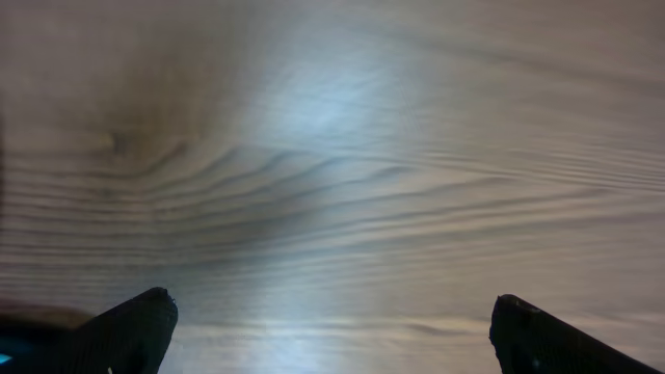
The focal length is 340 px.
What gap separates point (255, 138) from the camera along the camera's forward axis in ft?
0.692

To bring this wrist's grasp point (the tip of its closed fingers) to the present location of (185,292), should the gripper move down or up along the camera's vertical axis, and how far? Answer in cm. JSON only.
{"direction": "down", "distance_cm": 3.5}

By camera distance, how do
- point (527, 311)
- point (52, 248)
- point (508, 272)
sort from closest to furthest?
point (527, 311)
point (52, 248)
point (508, 272)

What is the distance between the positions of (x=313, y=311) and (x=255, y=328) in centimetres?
4.3

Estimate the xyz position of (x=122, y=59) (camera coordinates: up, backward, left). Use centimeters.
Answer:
(7.2, -18.6, 11.8)

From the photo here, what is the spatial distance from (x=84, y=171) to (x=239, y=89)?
10.1 cm

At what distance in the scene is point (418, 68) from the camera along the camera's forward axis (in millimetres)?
226

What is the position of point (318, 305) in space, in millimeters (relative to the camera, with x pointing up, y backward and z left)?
(-85, -245, 11)

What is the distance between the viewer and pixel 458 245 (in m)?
0.263

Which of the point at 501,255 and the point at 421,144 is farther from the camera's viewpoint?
the point at 501,255

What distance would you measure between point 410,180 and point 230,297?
0.490 ft

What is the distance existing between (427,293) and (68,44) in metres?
0.283

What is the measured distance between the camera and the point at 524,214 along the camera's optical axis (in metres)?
0.271

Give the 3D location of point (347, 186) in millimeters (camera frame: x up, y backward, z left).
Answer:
(1, -232, -9)

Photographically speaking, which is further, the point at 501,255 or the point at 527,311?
the point at 501,255

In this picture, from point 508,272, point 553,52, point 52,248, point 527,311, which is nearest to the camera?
point 527,311

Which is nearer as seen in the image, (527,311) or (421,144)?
(527,311)

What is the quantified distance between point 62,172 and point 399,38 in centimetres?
21.8

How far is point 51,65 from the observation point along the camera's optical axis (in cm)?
17.9

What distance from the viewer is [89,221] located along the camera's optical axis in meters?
0.199

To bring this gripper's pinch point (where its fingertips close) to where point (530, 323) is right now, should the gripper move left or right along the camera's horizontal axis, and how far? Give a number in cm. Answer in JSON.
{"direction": "right", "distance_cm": 4.7}

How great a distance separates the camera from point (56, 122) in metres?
0.185

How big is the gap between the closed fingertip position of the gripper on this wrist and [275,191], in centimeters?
13.5

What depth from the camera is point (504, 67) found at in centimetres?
24.1

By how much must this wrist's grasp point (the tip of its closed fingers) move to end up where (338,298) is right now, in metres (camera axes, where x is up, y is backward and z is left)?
(-0.047, -0.152, -0.004)

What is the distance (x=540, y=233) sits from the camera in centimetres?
28.0

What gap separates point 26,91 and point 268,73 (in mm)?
129
